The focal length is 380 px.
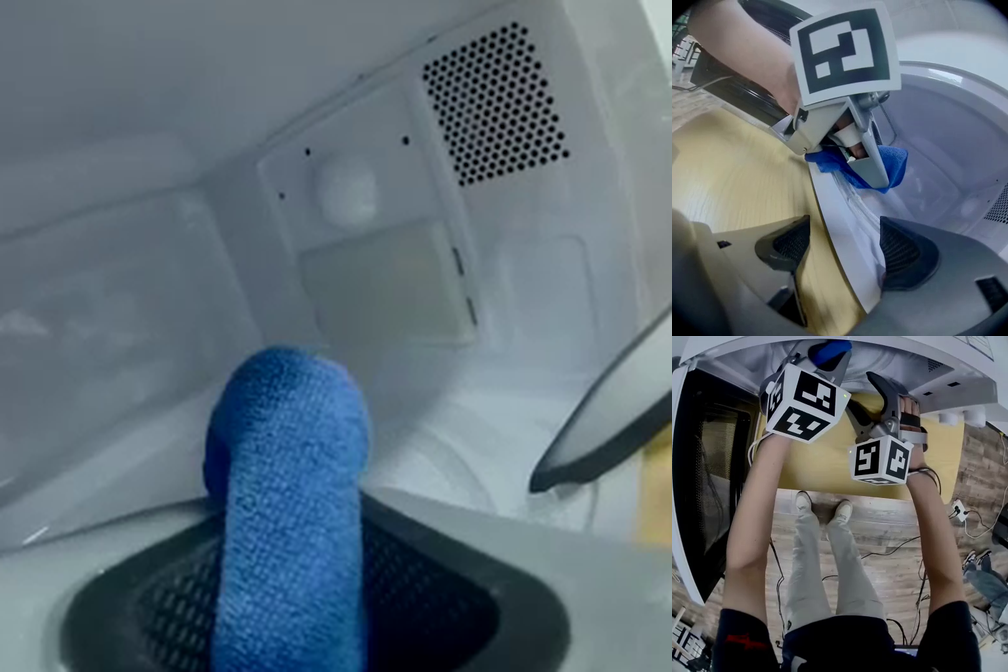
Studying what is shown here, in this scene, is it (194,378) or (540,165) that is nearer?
(540,165)

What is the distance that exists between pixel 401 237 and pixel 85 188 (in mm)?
190

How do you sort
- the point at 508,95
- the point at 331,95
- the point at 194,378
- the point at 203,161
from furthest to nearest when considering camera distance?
the point at 194,378 > the point at 203,161 > the point at 331,95 > the point at 508,95

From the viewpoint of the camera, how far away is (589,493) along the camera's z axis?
0.123m

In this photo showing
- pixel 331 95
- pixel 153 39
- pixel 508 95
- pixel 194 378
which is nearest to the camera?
pixel 153 39

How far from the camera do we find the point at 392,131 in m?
0.166

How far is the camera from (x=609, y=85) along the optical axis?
128mm

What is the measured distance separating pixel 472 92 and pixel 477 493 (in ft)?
0.528

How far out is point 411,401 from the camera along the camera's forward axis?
214mm

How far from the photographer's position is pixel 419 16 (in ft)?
0.381

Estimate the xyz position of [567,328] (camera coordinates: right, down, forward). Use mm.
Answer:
(103, -2, 158)

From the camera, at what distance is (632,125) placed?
0.431 ft

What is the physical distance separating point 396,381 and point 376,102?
15.6cm

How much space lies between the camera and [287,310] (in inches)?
10.81

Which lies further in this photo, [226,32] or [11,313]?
[11,313]

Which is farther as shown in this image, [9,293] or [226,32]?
[9,293]

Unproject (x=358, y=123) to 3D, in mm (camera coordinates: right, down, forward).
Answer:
(13, -106, 174)

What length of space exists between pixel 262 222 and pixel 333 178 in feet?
0.236

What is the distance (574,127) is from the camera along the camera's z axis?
4.76 inches

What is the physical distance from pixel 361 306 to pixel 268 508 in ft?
0.558

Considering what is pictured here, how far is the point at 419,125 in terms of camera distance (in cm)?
15.7

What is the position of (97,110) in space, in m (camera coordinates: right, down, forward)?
(-0.108, -0.102, 0.138)

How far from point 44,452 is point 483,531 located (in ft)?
0.862
